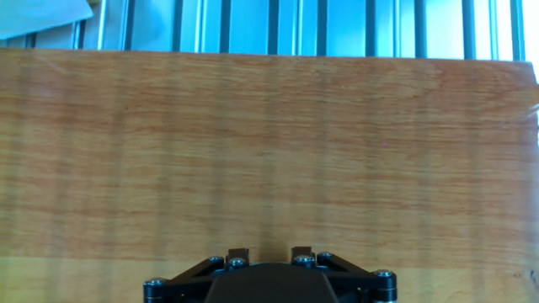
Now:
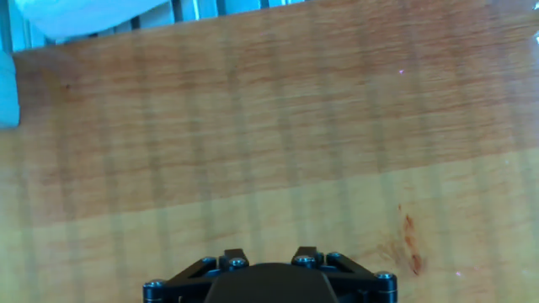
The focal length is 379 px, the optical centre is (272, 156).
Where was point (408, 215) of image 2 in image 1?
out of view
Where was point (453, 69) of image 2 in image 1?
[364, 159]
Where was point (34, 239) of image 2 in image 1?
out of view
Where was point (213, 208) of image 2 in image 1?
[61, 265]
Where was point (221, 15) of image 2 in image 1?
[125, 49]
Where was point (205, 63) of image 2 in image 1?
[93, 99]
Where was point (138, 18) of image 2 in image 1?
[35, 36]
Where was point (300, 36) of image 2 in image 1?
[204, 90]
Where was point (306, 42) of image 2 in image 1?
[209, 98]
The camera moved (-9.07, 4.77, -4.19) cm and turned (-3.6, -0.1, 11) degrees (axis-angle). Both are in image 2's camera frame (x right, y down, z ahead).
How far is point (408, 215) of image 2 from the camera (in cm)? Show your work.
In image 1: out of view, so can't triangulate
Depth by eye ≈ 33.3 cm
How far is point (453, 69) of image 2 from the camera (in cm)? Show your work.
In image 1: (364, 159)
Lens distortion: small
With the camera's turn undone = (364, 159) rotated by (3.6, 0.1, -11) degrees = (362, 118)
Disparity in x = 362 − 453 = -91 px
Pixels from centre = 362 − 272 = 90 px
Depth = (focal length × move right − pixels from centre × move ahead) / disparity = (379 × (-9.07) − 90 × (-4.19)) / (-91) = (-3437.53 − (-377.1)) / (-91) = -3060.43 / (-91) = 33.6 cm
